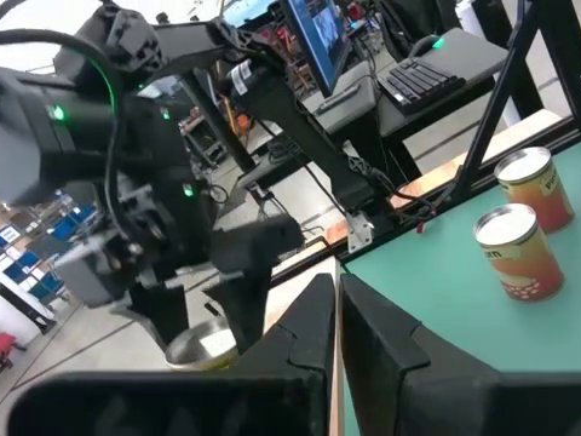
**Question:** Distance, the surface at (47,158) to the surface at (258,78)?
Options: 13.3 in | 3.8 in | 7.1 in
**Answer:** 13.3 in

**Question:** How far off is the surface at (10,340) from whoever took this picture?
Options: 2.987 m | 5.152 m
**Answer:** 5.152 m

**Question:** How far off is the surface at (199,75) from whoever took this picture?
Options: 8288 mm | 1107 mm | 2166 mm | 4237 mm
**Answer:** 1107 mm

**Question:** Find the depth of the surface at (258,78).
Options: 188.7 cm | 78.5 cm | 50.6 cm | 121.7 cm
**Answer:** 50.6 cm

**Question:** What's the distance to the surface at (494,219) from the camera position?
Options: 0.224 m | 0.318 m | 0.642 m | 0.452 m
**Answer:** 0.452 m

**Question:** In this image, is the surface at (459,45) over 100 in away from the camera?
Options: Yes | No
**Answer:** No

